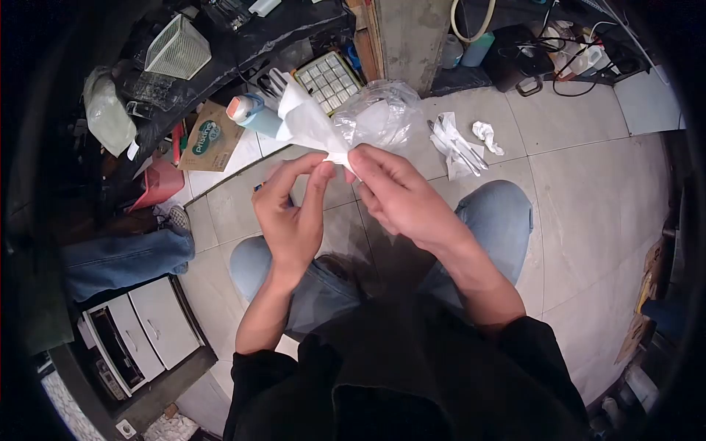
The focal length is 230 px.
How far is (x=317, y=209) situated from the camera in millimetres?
208

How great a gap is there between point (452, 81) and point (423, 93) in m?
0.115

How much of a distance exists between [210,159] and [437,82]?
2.556 ft

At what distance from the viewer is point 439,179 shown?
24.96 inches

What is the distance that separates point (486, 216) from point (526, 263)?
22.51 inches

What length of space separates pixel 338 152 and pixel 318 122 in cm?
3.3

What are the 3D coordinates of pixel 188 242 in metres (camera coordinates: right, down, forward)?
(-0.752, 0.065, 0.827)

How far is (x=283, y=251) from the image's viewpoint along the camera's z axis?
0.207 metres

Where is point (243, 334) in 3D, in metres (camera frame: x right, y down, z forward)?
(-0.169, 0.161, 0.287)

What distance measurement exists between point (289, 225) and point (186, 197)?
0.948 metres

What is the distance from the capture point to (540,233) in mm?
597

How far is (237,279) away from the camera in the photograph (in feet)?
1.063

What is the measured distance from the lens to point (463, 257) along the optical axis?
0.207m

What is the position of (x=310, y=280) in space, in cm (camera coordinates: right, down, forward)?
(-7.2, 8.7, 36.4)

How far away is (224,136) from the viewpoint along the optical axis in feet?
2.054

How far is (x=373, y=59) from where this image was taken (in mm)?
368

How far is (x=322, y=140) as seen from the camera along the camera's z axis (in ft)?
0.584

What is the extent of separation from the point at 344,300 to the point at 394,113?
1.466ft
